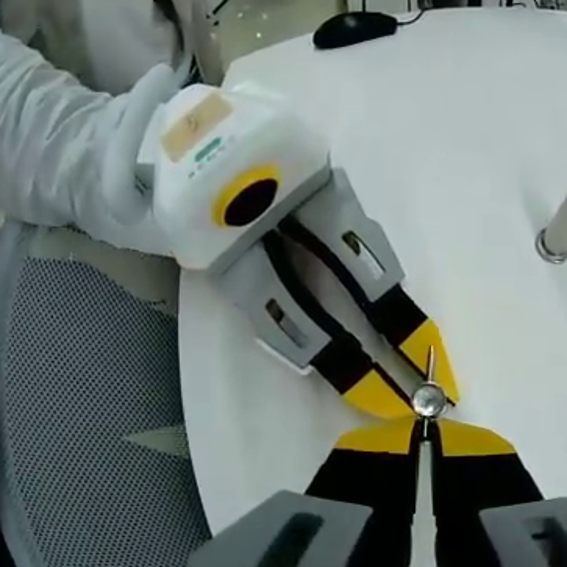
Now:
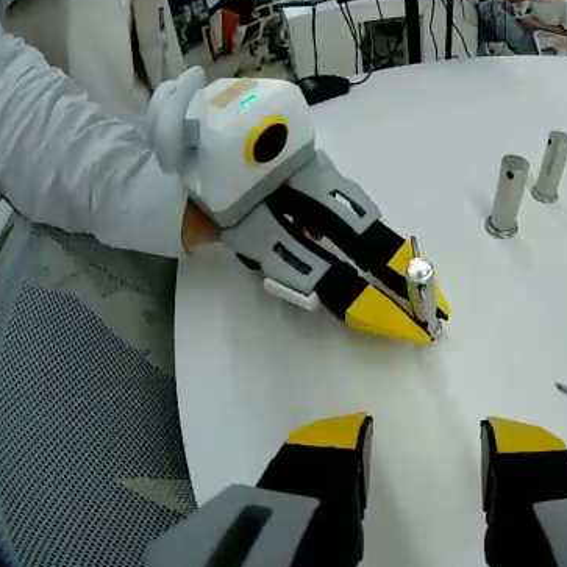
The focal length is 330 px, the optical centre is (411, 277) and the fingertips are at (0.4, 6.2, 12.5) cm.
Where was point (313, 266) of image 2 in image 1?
[310, 337]
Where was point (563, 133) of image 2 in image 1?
out of view
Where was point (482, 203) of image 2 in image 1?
[538, 212]
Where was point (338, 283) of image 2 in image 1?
[338, 359]
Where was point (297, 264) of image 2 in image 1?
[292, 331]
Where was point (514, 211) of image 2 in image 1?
out of view
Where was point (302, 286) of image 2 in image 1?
[296, 357]
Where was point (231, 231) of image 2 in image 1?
[218, 276]
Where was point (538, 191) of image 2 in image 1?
out of view
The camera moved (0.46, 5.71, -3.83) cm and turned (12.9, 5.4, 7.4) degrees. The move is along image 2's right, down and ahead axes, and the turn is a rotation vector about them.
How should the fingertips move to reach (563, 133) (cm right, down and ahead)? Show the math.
In image 1: out of view, so can't triangulate
Depth by eye ≈ 23.1 cm
Right of the camera ≈ 12.4 cm
Down from the camera ≈ -11.7 cm
From the fingertips = (right, down, depth) - fingertips = (12.4, -11.7, 23.1) - (0.4, 6.2, 12.5) = (12.0, -17.9, 10.6) cm
Between the fingers? no
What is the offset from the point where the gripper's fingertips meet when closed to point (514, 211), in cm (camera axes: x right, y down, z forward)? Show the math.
In image 1: out of view, so can't triangulate
Depth by eye ≈ 23.3 cm
Right of the camera ≈ 7.6 cm
Down from the camera ≈ -4.9 cm
From the fingertips = (right, down, depth) - fingertips = (7.6, -4.9, 23.3) - (0.4, 6.2, 12.5) = (7.2, -11.1, 10.8) cm
Between the fingers? no
